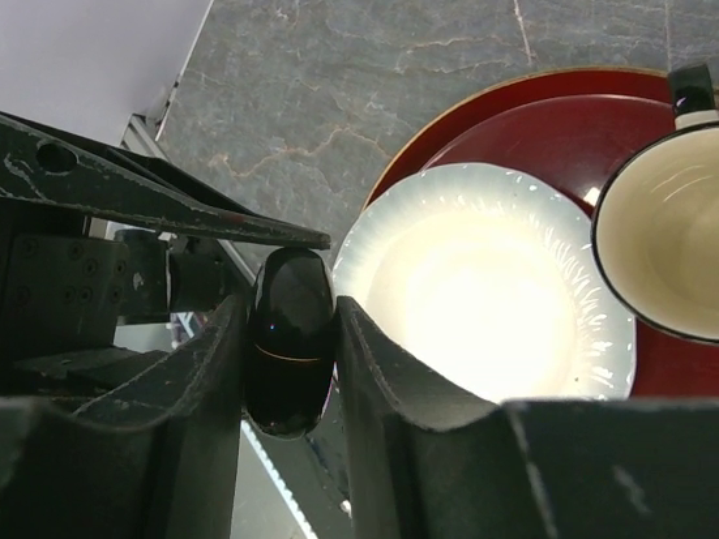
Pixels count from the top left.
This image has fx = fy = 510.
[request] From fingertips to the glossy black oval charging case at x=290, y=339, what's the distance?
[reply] That's about 2.6 centimetres.
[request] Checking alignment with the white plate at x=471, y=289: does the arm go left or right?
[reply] Right, I think.
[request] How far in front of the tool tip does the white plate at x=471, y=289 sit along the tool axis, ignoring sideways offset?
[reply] About 11.6 centimetres, forward only.
